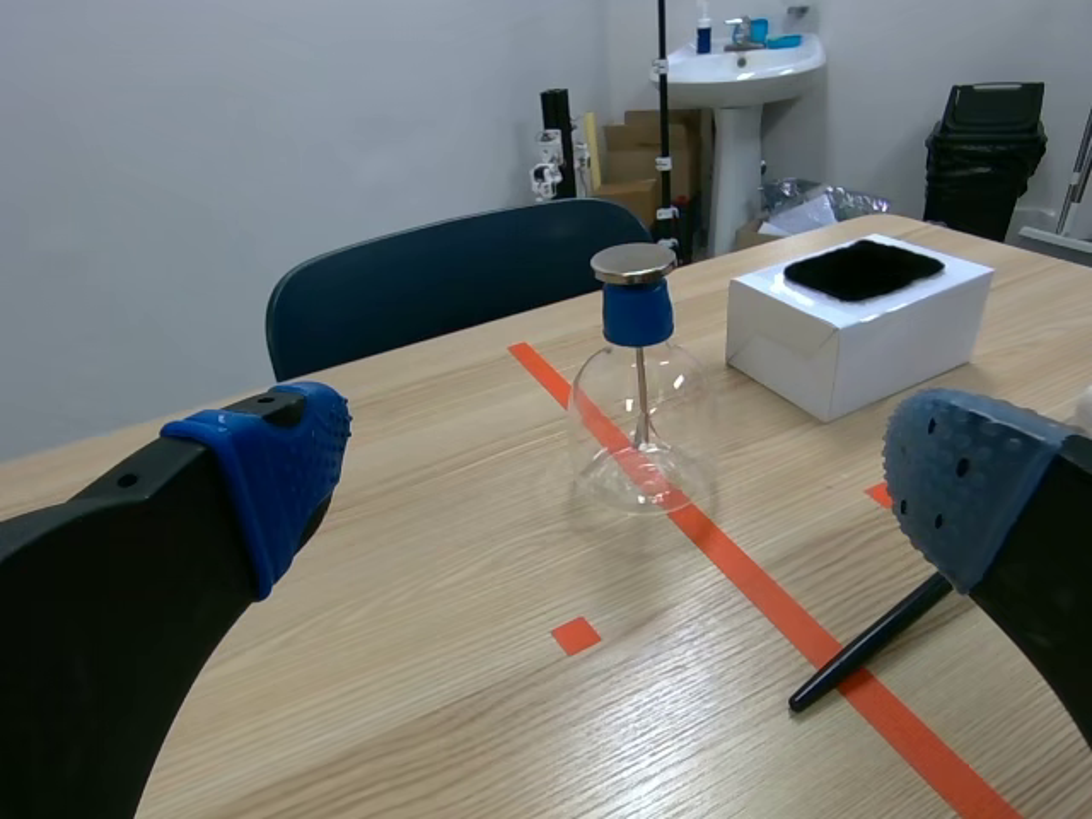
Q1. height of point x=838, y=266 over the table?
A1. 3.2 in.

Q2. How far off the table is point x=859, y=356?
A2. 1.9 in.

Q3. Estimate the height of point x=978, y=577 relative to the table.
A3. 8.4 in.

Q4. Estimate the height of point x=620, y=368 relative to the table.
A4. 3.6 in.

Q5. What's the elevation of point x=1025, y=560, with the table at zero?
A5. 8.7 in.

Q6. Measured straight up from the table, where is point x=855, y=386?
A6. 1.0 in.

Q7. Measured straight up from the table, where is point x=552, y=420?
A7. 0.0 in.

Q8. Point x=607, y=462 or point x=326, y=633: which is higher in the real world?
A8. Point x=607, y=462.

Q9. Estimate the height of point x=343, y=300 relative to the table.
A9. 1.4 in.

